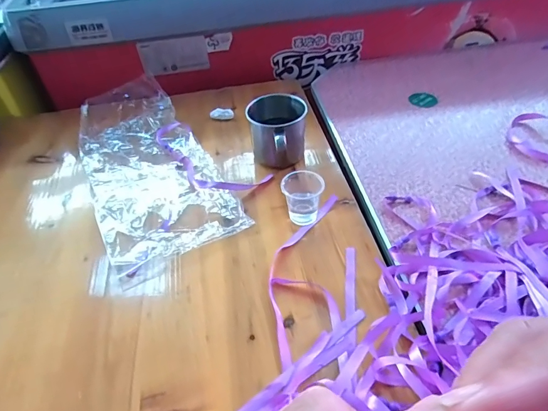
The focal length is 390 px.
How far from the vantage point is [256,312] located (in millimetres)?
402

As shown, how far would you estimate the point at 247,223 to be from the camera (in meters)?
0.48

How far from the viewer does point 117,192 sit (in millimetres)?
533

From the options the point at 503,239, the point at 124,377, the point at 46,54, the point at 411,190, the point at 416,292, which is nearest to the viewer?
the point at 124,377

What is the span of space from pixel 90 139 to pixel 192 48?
0.848ft

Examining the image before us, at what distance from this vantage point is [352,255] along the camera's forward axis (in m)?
0.45

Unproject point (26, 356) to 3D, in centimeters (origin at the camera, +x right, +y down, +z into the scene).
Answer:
(-24.2, 14.8, 38.1)

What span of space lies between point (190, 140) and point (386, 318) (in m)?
0.40

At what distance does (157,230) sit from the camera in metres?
0.48

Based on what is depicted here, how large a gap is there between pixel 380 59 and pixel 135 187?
563 mm

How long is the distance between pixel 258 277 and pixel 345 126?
1.042 ft

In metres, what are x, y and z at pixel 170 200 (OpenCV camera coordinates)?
(-0.137, -0.006, 0.519)

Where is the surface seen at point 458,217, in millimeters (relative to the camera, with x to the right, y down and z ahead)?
(228, 14, 480)

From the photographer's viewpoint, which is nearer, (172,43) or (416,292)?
(416,292)

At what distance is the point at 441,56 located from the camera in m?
0.81

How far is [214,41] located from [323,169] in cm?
34.9

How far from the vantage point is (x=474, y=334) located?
36.1cm

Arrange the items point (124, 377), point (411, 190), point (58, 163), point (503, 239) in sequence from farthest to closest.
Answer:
point (58, 163) → point (411, 190) → point (503, 239) → point (124, 377)

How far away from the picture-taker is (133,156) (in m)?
0.60

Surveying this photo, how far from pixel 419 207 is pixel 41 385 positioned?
0.45 m

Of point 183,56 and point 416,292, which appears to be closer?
point 416,292

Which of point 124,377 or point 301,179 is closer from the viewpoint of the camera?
point 124,377

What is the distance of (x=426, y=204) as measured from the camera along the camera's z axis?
489 mm
